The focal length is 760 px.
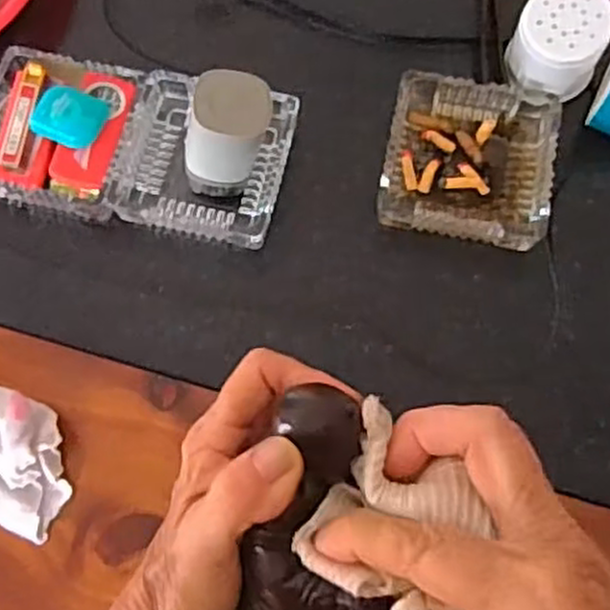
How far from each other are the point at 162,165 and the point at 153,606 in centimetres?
38.0

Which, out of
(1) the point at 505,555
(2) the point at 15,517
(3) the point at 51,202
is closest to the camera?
(1) the point at 505,555

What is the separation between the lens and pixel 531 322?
55.9 cm

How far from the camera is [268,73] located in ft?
2.04

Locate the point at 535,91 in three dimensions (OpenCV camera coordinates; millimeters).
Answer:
(174, -161, 579)

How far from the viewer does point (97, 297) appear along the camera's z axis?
1.896 ft

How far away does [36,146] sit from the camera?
1.853 feet

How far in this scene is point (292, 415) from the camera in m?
0.28

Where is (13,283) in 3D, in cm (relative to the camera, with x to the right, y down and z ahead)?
(-22.8, -1.6, 58.7)

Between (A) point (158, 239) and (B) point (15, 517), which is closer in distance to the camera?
(B) point (15, 517)

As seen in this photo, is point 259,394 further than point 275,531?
Yes

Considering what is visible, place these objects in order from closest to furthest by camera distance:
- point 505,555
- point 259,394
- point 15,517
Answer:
point 505,555 < point 259,394 < point 15,517

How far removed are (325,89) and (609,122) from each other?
0.714 feet

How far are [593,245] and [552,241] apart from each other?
1.15 inches

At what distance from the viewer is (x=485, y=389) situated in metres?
0.54

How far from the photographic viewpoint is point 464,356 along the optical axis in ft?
1.80

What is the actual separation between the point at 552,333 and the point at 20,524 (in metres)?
0.39

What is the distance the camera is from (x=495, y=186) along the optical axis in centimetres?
58.3

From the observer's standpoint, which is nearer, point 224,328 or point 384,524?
point 384,524

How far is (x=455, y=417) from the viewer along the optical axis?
27.0cm

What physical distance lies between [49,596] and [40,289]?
22.1 centimetres

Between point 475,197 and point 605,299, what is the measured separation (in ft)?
0.39

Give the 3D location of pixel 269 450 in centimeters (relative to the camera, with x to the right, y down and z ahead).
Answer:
(-1.3, 5.1, 27.2)
